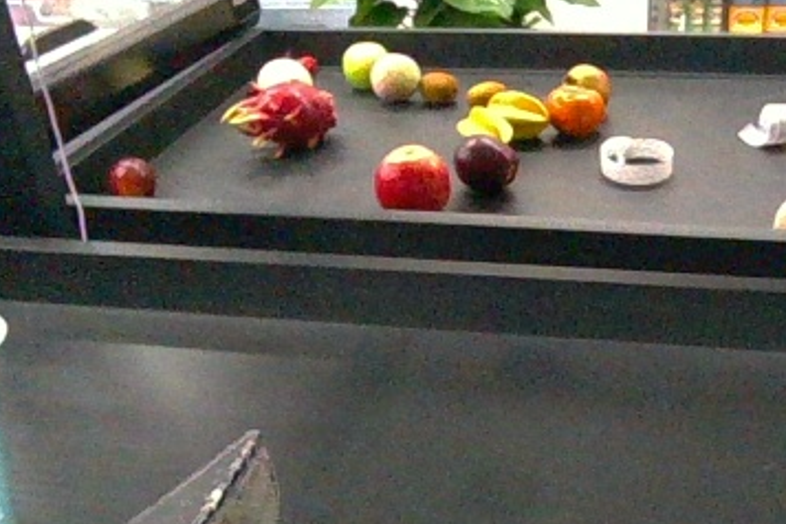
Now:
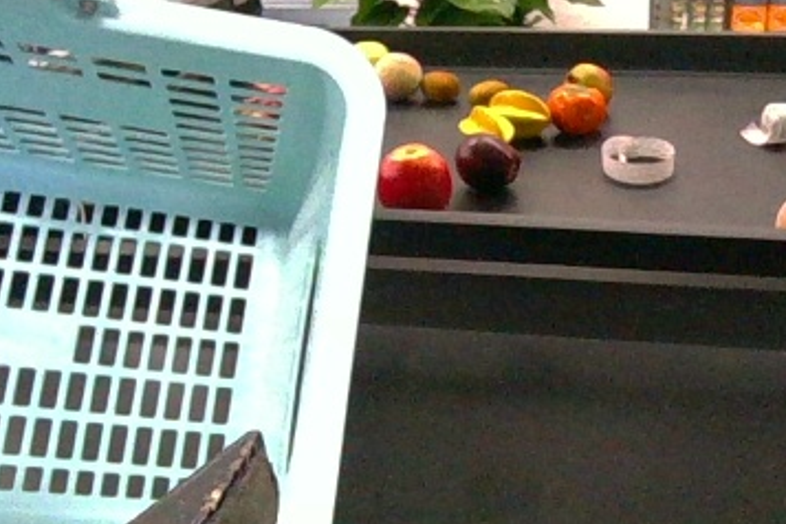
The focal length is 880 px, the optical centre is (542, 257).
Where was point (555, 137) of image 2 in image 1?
[554, 138]
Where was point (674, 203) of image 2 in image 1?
[673, 204]
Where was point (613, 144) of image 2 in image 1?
[611, 145]
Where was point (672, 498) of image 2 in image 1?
[671, 499]
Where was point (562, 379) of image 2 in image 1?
[561, 380]
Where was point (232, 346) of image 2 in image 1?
moved
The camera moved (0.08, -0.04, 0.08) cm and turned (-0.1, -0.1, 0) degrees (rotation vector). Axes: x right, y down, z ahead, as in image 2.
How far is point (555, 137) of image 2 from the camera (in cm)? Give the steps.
In image 1: (554, 138)
Lens distortion: small
Without the rotation = (554, 138) rotated by (0.1, 0.1, 0) degrees = (556, 136)
Shift in x = 556 − 555 = 1 px, too small to triangulate
Depth by eye ≈ 130.8 cm
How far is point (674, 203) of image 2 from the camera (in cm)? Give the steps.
In image 1: (673, 204)
Lens distortion: small
Without the rotation = (673, 204) rotated by (0.1, 0.1, 0) degrees = (675, 202)
Shift in x = 675 − 674 = 1 px, too small to triangulate
Depth by eye ≈ 111.0 cm
